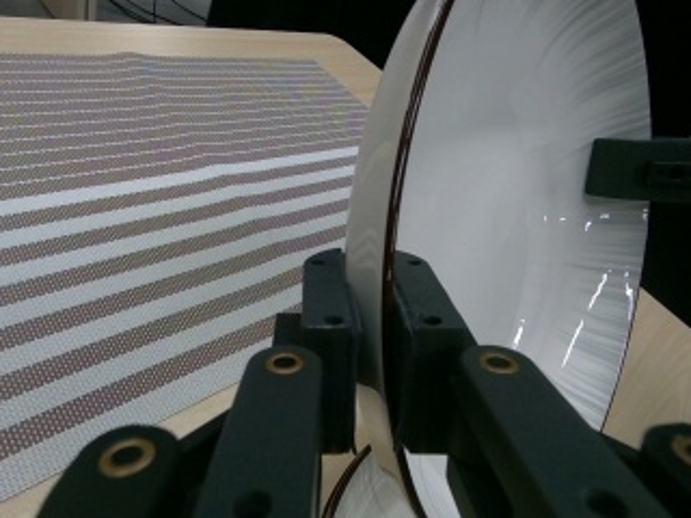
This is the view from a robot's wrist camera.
| distance from camera to the spot at [57, 126] | 30 centimetres |
| est. distance the spot at [625, 134] to the spot at [156, 221] | 25 centimetres |
| farther target (the spot at [35, 316], the spot at [139, 242]) | the spot at [139, 242] |
| the spot at [625, 134] compared to the spot at [156, 221], nearer | the spot at [625, 134] |
| the spot at [93, 329] distance to camera | 22 centimetres |
| the spot at [35, 316] to the spot at [139, 242] dist | 7 centimetres |
| the spot at [143, 255] distance to camera | 26 centimetres |
